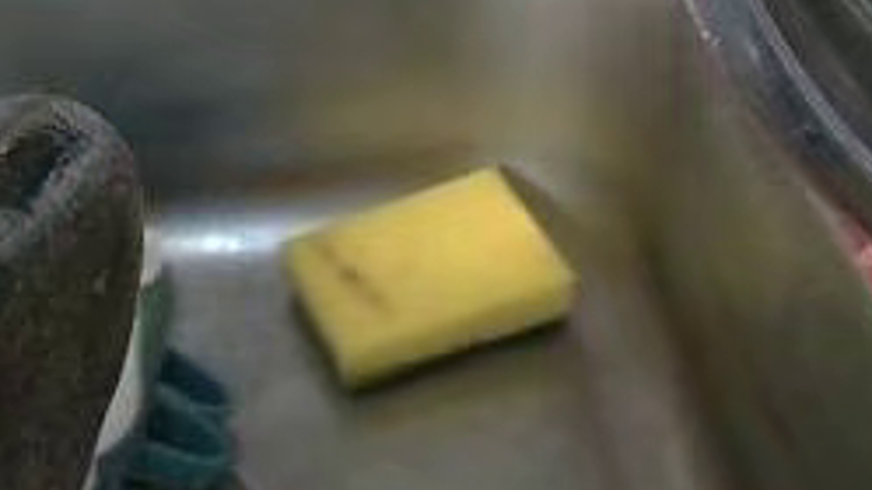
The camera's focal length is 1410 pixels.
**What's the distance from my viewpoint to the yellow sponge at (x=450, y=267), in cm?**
It's roughly 53.9 cm from the lens.

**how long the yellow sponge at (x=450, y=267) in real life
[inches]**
Probably 3.7 in.

